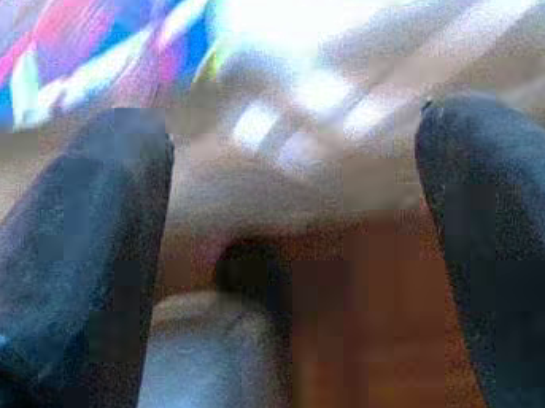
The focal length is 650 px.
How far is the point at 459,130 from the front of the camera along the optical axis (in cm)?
8.5

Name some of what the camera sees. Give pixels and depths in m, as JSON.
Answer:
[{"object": "comic book", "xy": [7, 8], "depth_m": 0.236}]

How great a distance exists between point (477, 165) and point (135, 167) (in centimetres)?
4.2

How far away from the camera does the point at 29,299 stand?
2.27 inches

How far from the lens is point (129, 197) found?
0.236 ft

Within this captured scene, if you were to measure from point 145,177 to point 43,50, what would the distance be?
183 mm

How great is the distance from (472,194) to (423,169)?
2.2 centimetres

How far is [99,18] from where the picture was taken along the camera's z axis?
234 millimetres

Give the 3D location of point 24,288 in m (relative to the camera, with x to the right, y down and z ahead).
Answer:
(-0.023, 0.008, 0.059)

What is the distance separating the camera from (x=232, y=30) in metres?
0.236

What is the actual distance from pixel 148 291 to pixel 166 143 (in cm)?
2.3

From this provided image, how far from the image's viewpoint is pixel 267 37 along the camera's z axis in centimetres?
23.7

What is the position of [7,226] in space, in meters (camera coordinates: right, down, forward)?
(-0.027, 0.002, 0.065)

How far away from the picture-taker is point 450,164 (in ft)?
0.291

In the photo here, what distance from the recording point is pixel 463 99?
0.091 meters
